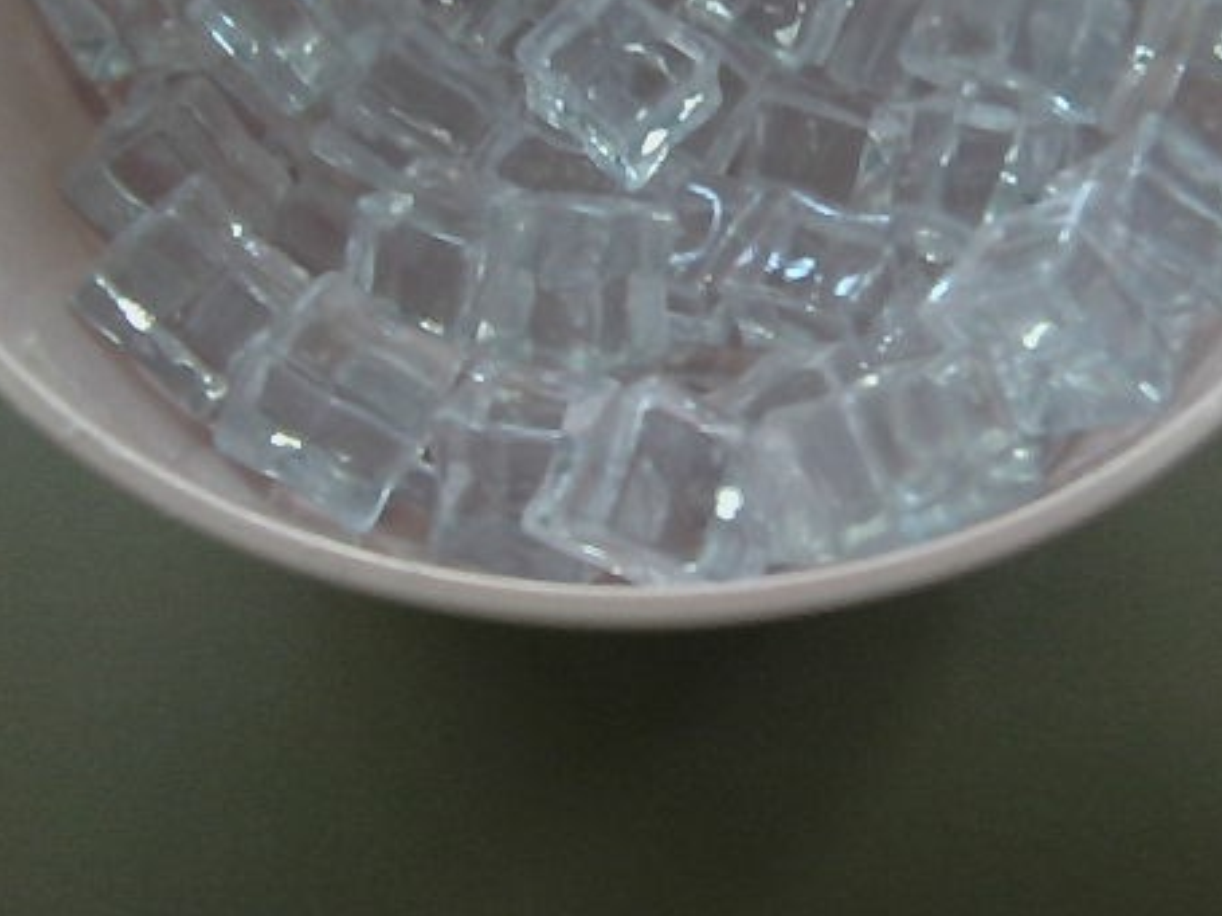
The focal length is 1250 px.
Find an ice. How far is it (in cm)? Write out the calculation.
Location: (331, 406)
Edge pixels: (251, 344), (420, 453)
Size in pixels = sqrt((420 - 251)^2 + (453 - 344)^2) = 201 px
True size ≈ 2.7 cm
Depth = focal length * true size / size in pixels = 1250 * 2.7 / 201 = 16.8 cm
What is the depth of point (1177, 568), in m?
0.224
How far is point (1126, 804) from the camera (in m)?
0.206
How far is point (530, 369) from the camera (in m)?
0.178
